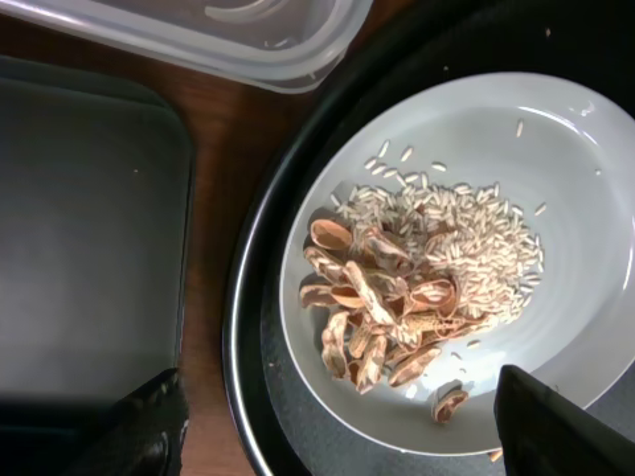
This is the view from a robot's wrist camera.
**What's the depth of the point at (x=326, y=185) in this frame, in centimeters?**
18.1 centimeters

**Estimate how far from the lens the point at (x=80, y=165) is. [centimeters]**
18.4 centimeters

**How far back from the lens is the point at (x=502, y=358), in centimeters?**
22.2 centimeters

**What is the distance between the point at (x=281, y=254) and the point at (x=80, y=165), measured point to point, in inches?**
3.6 inches

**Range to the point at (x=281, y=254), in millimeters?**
185 millimeters

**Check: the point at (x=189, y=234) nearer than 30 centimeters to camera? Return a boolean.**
true

